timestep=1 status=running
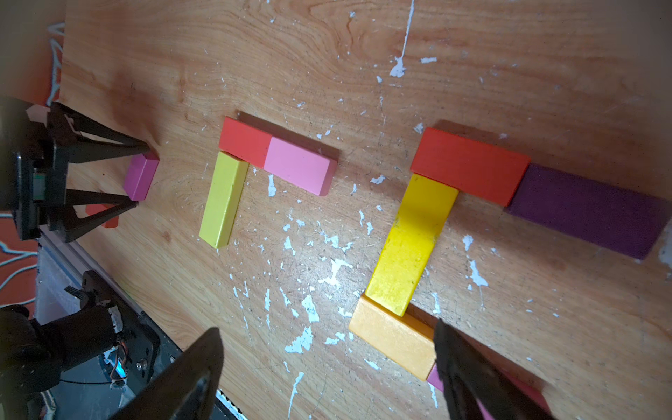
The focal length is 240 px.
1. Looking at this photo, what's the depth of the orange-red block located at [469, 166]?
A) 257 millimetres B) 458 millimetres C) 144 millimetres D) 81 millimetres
C)
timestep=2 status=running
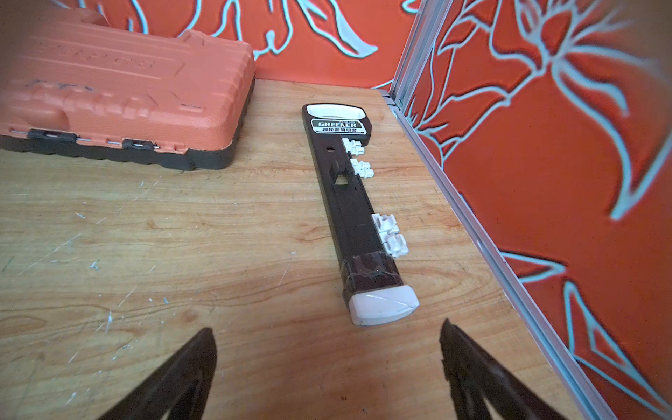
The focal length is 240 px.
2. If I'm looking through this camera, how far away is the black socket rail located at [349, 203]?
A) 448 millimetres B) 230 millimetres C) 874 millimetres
B)
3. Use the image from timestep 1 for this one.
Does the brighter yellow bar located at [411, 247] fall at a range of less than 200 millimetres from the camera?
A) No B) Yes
B)
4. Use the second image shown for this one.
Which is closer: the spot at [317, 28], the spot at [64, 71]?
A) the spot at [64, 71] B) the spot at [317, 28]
A)
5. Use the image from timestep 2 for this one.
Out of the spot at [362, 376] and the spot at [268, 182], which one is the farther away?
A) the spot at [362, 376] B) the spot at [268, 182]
B)
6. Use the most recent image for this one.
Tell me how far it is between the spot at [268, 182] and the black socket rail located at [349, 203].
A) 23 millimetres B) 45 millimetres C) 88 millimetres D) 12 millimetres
C)
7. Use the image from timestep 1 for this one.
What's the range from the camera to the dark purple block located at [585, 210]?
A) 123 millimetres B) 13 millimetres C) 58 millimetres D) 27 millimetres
A)
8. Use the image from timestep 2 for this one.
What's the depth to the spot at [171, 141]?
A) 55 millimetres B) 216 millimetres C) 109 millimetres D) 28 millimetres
B)
